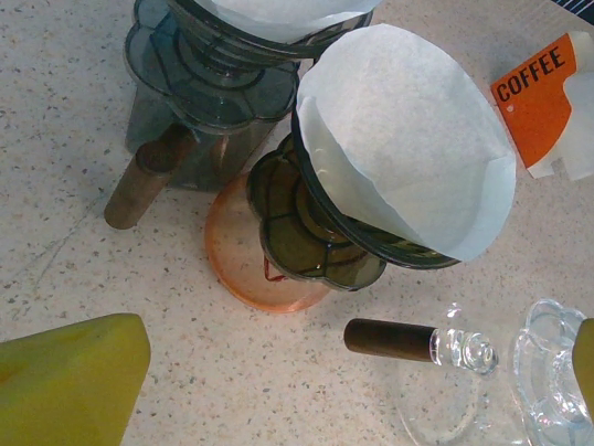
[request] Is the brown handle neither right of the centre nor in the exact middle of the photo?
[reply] no
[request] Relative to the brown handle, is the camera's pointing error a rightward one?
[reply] no
